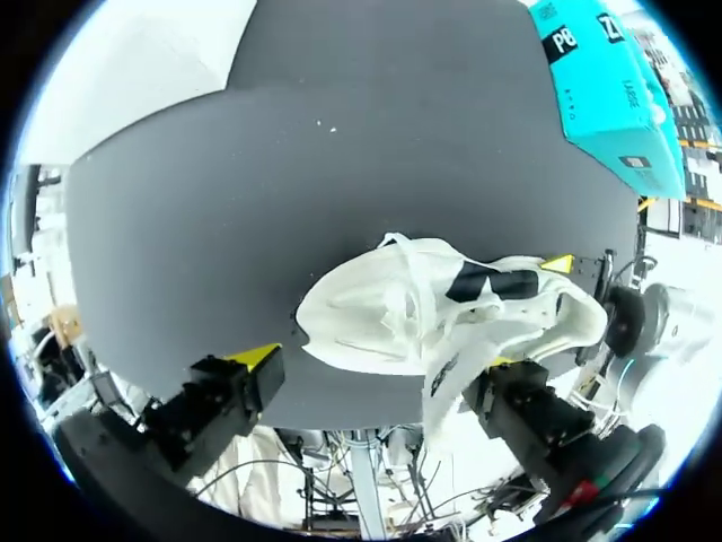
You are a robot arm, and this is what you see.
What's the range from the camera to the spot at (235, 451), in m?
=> 0.786 metres
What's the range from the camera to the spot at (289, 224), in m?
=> 0.197 metres
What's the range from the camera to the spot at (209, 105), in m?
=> 0.157 metres
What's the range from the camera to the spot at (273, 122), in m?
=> 0.173 metres
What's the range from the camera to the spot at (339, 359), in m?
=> 0.165 metres
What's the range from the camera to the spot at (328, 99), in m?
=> 0.173 metres
